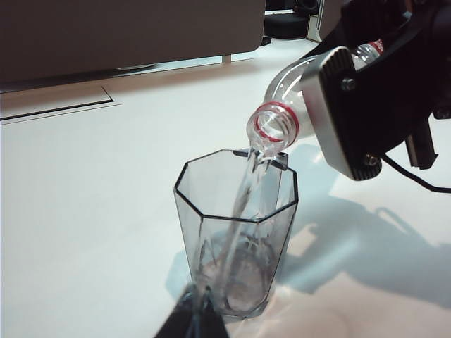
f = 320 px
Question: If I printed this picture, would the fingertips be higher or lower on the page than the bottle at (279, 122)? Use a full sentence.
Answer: The fingertips are lower in the picture.

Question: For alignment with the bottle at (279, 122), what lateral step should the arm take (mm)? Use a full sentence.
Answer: Seen from the wrist camera, the bottle at (279, 122) is offset from the fingertips by 40 millimetres right.

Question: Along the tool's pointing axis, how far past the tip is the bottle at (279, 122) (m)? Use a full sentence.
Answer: The along-axis distance from the fingertips to the bottle at (279, 122) works out to 0.137 metres.

